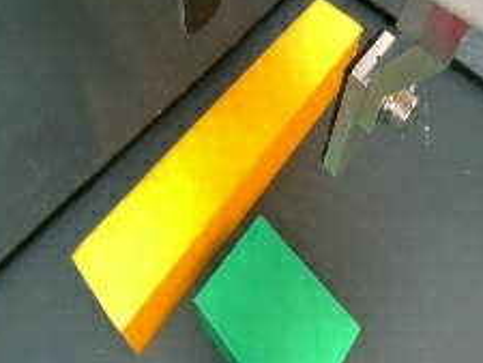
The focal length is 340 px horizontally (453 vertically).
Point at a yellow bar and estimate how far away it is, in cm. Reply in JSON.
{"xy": [153, 248], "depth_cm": 15.4}
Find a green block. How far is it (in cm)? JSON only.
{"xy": [284, 336], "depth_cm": 14.4}
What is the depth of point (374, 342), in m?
0.173
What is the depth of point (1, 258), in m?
0.177
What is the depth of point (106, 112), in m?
0.205
